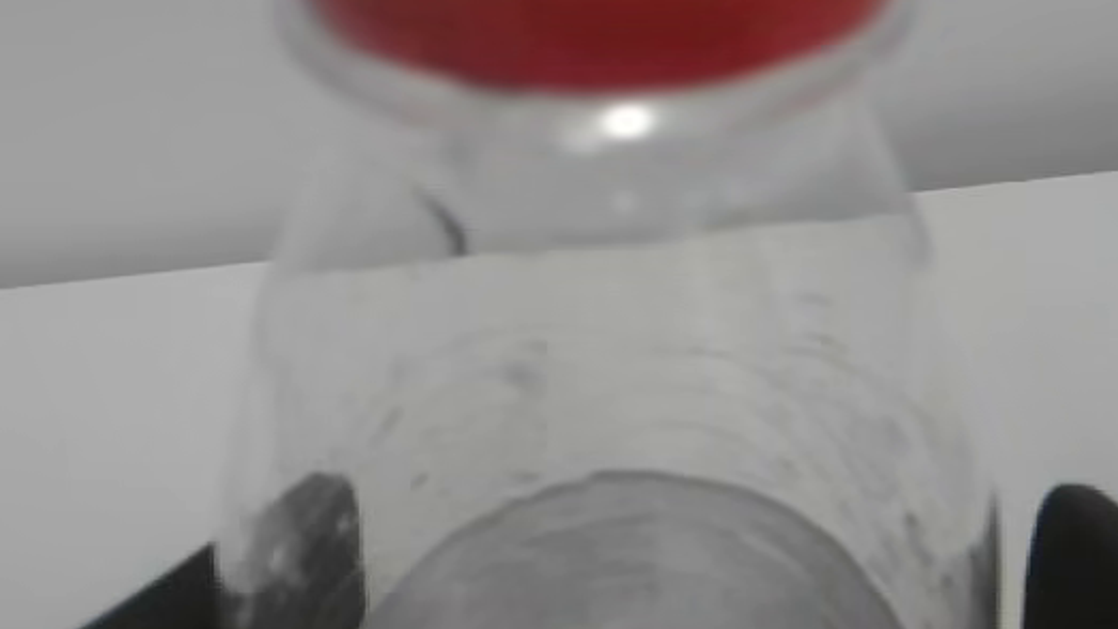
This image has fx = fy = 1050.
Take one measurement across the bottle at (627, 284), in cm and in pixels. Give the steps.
Real size ≈ 22.3 cm
Opposite edges: (266, 284), (928, 284)
Apparent size = 928 - 266 = 662 px
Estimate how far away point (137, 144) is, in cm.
35.6
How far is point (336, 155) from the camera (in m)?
0.37
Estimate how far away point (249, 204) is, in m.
0.38
